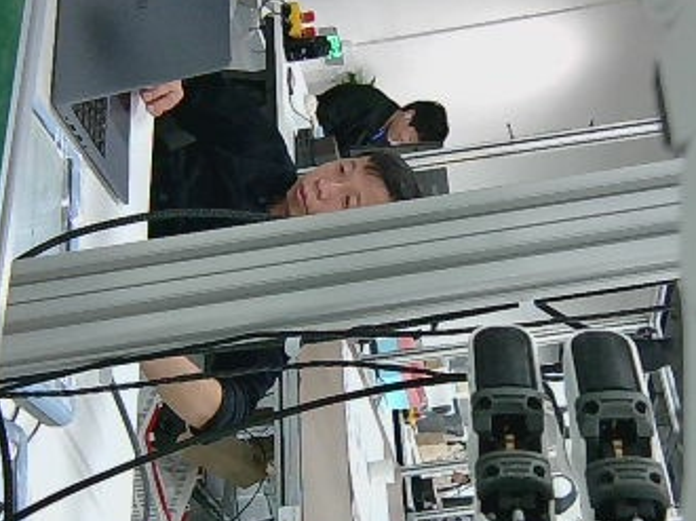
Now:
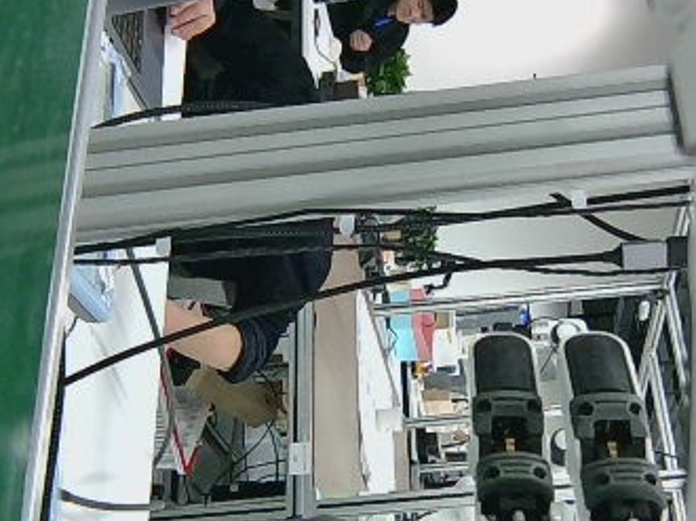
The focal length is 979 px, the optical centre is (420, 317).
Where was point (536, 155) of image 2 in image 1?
[484, 265]
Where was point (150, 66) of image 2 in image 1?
[116, 148]
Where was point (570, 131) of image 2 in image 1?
[517, 240]
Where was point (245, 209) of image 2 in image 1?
[190, 332]
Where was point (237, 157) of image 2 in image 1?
[180, 279]
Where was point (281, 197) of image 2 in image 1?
[226, 318]
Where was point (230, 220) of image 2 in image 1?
[176, 343]
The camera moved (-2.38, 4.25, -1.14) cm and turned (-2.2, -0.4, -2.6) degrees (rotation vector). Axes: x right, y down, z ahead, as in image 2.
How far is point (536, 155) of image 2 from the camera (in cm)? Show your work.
Match in image 1: (484, 265)
Lens distortion: small
Corrected for the turn = (484, 265) rotated by (2.2, 0.4, 2.6) degrees = (494, 230)
Disparity in y = 230 - 155 = 75 px
Pixels from centre = 230 - 317 = -87 px
Depth = (focal length · move down - pixels from centre · move ahead) / disparity = (979 · 4.25 - (-87) · (-1.14)) / 75 = (4160.75 - 99.18) / 75 = 4061.57 / 75 = 54.2 cm
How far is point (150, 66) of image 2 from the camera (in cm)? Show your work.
Match in image 1: (116, 148)
Lens distortion: small
Corrected for the turn = (116, 148) rotated by (2.2, 0.4, 2.6) degrees = (130, 96)
Disparity in y = 96 - 66 = 30 px
Pixels from centre = 96 - 317 = -221 px
Depth = (focal length · move down - pixels from centre · move ahead) / disparity = (979 · 4.25 - (-221) · (-1.14)) / 30 = (4160.75 - 251.94) / 30 = 3908.81 / 30 = 130.3 cm
